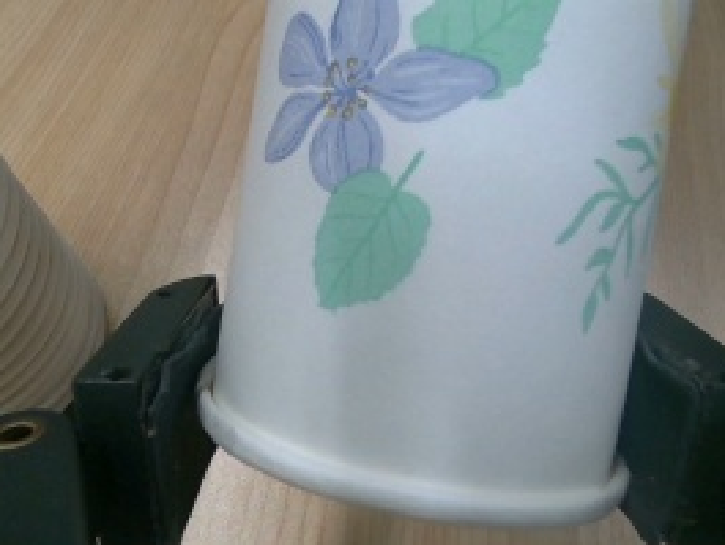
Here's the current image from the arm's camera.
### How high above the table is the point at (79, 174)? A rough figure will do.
about 0 centimeters

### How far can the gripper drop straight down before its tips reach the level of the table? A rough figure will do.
about 6 centimeters

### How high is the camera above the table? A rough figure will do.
about 16 centimeters

